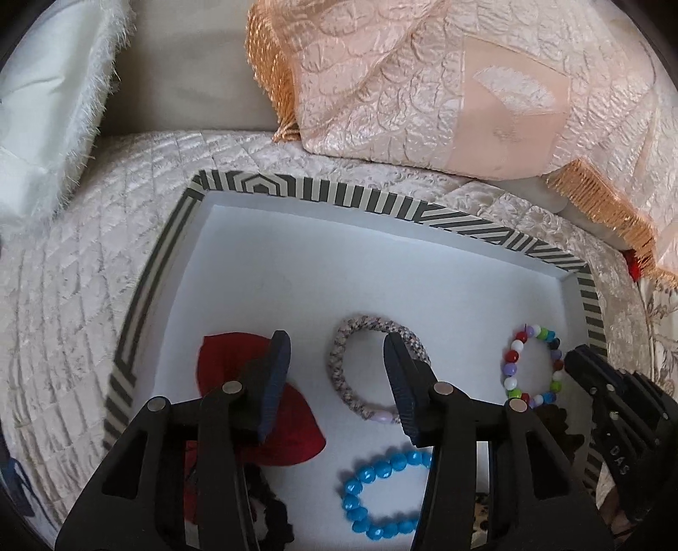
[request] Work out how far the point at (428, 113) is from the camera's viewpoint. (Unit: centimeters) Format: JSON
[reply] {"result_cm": 17.2}
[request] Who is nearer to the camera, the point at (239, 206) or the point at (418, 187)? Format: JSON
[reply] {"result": "point at (239, 206)"}
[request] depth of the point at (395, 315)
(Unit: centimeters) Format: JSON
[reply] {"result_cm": 15.1}
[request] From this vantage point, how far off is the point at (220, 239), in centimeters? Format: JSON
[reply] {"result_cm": 16.1}
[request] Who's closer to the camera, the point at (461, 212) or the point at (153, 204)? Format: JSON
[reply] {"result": "point at (461, 212)"}
